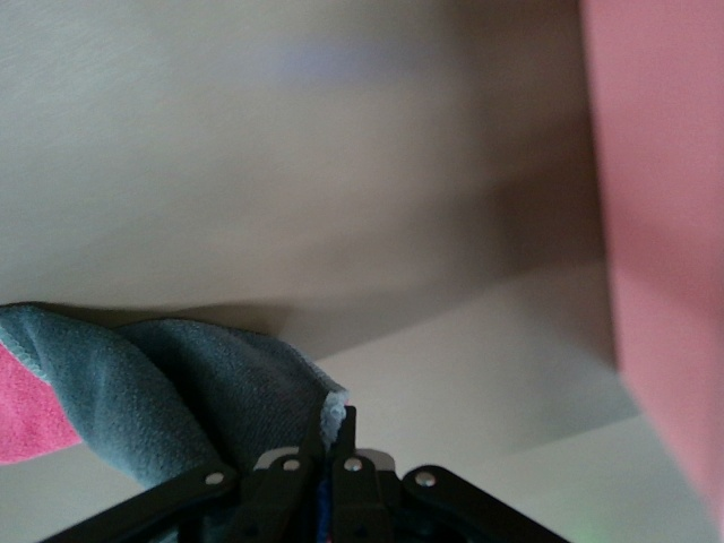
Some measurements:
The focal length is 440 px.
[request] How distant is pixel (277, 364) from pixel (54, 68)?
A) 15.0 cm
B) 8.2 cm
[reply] A
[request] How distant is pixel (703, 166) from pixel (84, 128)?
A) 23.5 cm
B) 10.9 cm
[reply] A
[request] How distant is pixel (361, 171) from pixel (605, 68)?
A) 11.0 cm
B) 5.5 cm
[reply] A
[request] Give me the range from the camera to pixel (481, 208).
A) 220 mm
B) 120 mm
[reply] A
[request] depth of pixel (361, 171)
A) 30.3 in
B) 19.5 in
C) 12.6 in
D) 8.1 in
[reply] D
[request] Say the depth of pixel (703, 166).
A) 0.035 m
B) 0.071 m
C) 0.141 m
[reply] C
